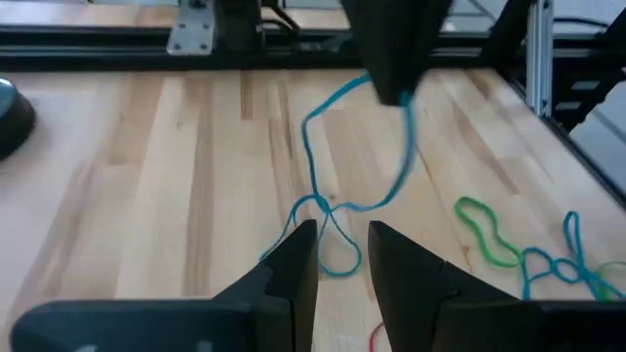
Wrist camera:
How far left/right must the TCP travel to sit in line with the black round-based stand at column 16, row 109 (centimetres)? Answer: 28.3 centimetres left
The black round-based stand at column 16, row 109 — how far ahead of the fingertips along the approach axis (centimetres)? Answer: 19.2 centimetres
